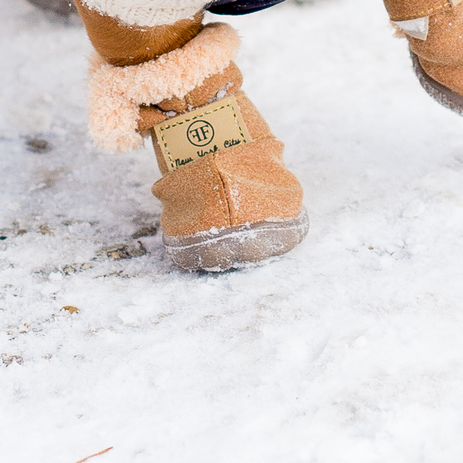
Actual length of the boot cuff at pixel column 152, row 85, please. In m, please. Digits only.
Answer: 0.057
